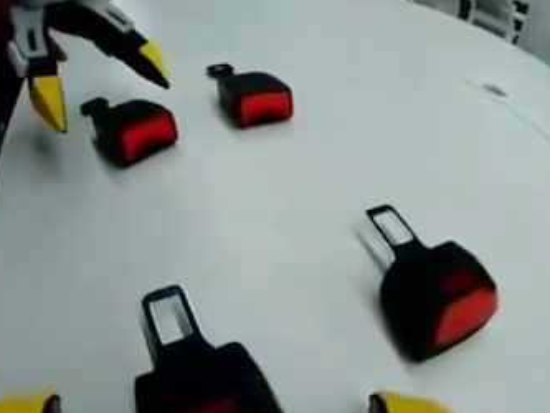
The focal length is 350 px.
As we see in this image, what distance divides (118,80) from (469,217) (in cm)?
40.1

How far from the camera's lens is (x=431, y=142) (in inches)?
10.97

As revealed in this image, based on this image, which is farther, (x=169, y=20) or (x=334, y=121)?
(x=169, y=20)

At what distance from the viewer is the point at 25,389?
0.114m

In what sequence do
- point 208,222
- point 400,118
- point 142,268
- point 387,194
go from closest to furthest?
point 142,268
point 208,222
point 387,194
point 400,118

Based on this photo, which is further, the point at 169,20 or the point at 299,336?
the point at 169,20

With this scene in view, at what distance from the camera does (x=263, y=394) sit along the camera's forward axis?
10.3 centimetres

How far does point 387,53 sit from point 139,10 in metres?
0.718

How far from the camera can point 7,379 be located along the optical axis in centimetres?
11.6

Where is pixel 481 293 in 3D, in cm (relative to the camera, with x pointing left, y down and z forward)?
(-9.5, 3.5, 13.4)

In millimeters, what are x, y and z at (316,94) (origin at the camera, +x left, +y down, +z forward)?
(-44, -111, 335)

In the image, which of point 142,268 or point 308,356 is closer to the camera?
point 308,356

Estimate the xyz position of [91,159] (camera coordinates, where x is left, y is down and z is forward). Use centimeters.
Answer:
(14.5, -4.1, 25.1)

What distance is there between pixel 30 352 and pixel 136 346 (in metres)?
0.058

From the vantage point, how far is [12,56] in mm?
206

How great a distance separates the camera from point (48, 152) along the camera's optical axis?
0.263m

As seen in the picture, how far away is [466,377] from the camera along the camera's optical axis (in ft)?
0.435

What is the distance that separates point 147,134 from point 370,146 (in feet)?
0.555

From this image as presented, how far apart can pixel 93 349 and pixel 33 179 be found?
0.175 meters

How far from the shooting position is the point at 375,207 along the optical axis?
0.703 feet

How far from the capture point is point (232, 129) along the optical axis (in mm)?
280

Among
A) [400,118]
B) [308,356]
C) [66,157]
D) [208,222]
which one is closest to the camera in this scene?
[308,356]

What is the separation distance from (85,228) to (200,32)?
47.4cm
